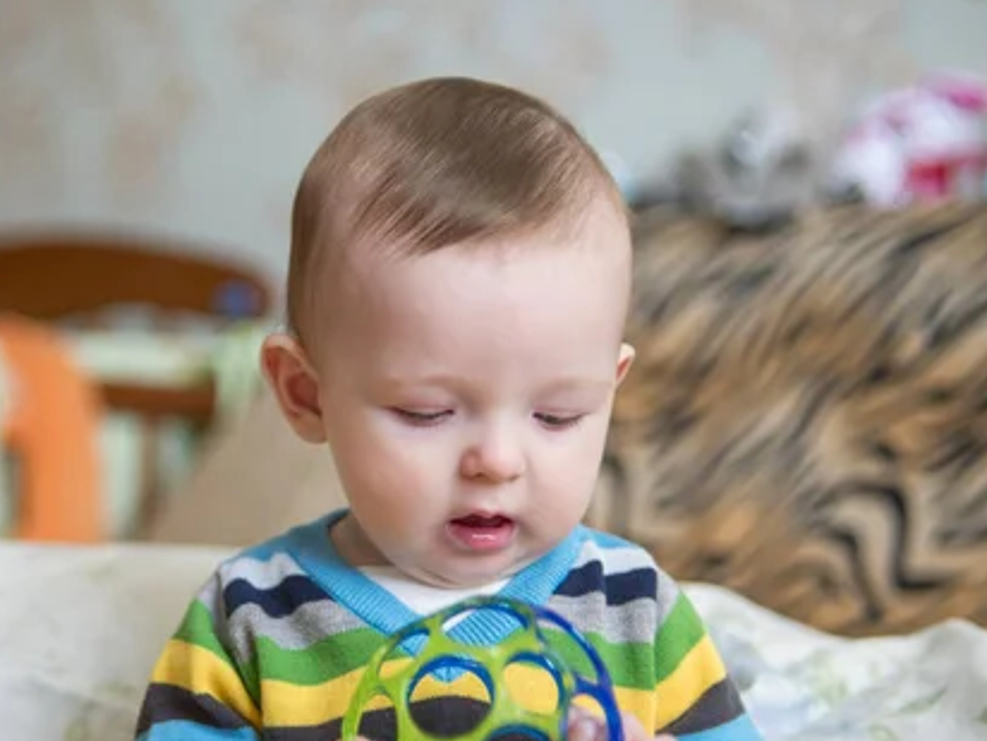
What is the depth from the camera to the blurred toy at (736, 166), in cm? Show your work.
Opposite edges: (670, 172), (820, 171)
Real size parallel to the image plane ~ 14.4 cm
Size in the image = sqrt((820 - 670)**2 + (172 - 171)**2) = 150 px
Focal length ~ 1580 px
Depth = focal length * real size / size in the image = 1580 * 14.4 / 150 = 151.7 cm
